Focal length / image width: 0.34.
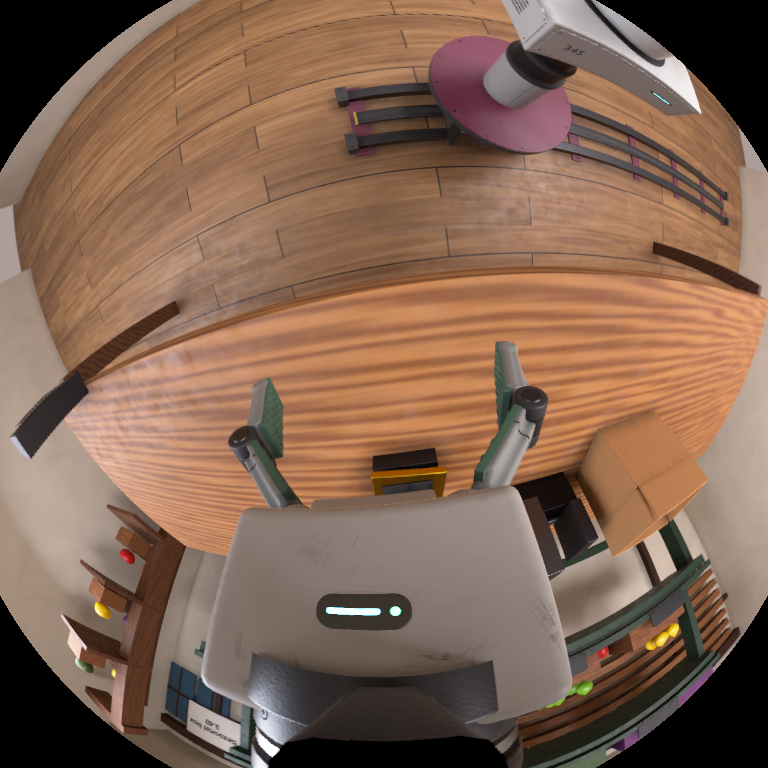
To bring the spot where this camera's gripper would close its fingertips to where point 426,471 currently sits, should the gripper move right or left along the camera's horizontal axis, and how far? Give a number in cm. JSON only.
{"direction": "right", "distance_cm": 6.2}

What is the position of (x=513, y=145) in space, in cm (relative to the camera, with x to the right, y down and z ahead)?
(37.2, -68.5, 47.1)

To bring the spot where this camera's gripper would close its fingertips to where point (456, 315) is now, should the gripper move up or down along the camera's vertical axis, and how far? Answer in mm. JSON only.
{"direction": "up", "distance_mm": 72}

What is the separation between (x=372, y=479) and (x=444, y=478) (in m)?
0.105

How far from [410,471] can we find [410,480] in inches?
0.57

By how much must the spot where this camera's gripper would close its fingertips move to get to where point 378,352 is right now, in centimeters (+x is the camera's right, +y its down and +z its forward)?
(-0.5, -3.2, 15.1)

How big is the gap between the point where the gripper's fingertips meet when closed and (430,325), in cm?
15.5

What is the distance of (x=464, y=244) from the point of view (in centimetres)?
88.3

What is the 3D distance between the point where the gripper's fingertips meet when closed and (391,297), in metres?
0.144

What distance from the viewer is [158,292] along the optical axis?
0.918 m

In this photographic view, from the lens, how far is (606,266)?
869 millimetres

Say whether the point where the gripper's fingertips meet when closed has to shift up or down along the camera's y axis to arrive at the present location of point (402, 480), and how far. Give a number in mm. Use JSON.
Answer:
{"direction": "down", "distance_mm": 145}

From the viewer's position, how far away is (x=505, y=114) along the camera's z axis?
412mm

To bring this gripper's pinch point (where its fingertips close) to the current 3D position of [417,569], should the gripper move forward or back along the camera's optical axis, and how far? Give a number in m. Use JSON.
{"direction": "back", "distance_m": 0.114}

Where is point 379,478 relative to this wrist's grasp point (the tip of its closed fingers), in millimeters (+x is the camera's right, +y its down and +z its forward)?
(-5, 140, 203)

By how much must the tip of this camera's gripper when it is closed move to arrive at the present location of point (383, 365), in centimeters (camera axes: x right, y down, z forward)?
(0.1, -1.7, 16.1)

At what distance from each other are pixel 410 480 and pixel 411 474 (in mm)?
13

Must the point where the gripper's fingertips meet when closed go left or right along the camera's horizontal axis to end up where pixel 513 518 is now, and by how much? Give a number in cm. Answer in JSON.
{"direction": "right", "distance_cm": 3.0}

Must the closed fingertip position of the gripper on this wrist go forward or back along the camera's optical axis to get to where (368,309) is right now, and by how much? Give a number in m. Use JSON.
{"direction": "forward", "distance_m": 0.121}

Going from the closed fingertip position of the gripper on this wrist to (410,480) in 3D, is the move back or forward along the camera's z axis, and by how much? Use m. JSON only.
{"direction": "forward", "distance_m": 0.207}
